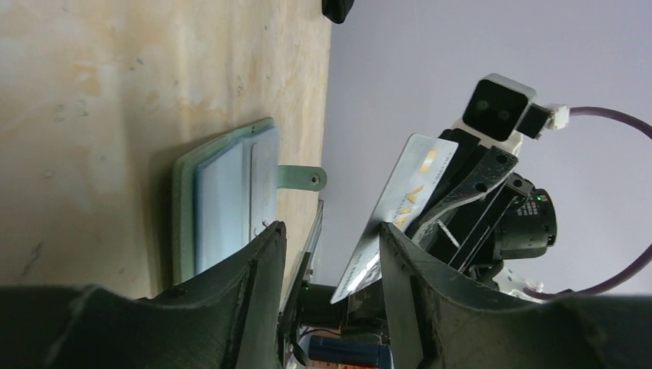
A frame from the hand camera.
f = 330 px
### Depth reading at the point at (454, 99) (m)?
0.668 m, roughly.

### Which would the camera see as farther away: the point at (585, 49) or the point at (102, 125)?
The point at (585, 49) is deeper.

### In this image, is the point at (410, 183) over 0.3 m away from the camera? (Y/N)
N

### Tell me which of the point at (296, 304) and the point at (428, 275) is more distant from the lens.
The point at (296, 304), by depth.

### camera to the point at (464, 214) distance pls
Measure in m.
Looks like 0.239 m.

